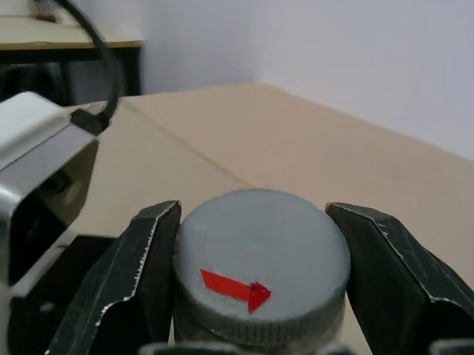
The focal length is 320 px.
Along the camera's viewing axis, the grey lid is 8.5 centimetres out.
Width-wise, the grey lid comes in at 4.2 centimetres.
